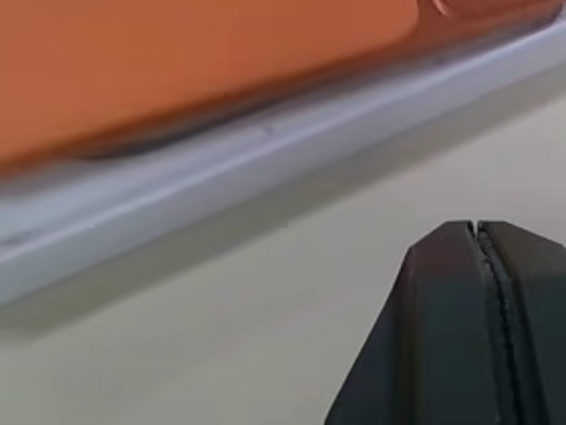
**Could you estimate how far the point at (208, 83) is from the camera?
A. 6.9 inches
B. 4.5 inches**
A. 6.9 inches

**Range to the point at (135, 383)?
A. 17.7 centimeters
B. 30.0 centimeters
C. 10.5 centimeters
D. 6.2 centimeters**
A. 17.7 centimeters

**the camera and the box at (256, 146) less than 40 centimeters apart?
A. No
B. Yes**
B. Yes

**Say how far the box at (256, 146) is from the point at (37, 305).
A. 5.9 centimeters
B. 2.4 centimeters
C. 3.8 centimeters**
A. 5.9 centimeters

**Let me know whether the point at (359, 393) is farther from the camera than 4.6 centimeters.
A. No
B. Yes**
B. Yes

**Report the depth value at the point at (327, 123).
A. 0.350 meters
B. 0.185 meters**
B. 0.185 meters

